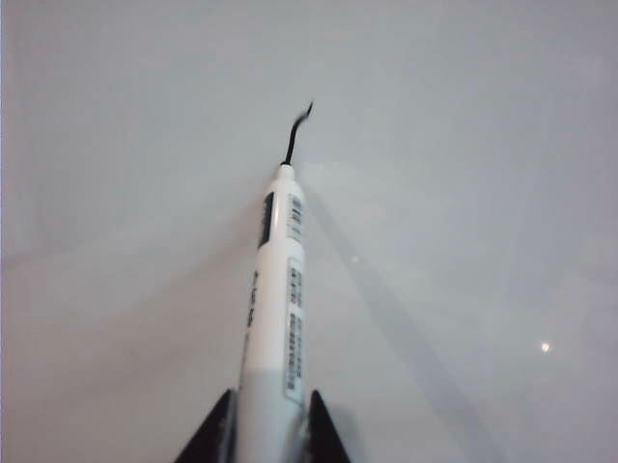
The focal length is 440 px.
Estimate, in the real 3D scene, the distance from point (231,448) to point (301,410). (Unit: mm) 20 mm.
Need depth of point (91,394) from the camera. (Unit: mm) 315 mm.
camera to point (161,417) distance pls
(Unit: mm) 305 mm.
